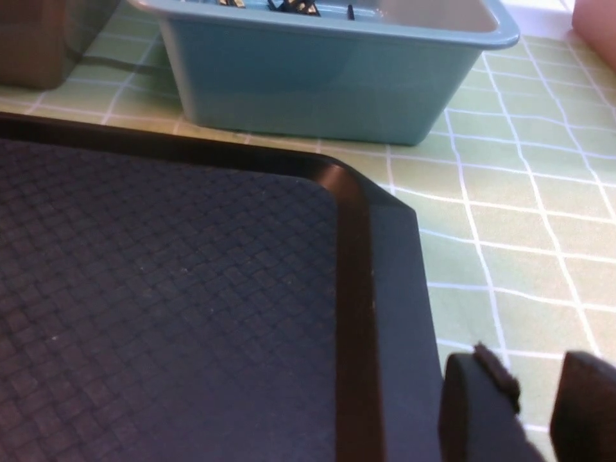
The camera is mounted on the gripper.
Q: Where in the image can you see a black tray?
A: (x=380, y=270)
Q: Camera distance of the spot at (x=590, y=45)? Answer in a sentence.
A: Measured from the camera, the spot at (x=590, y=45) is 573 millimetres away.
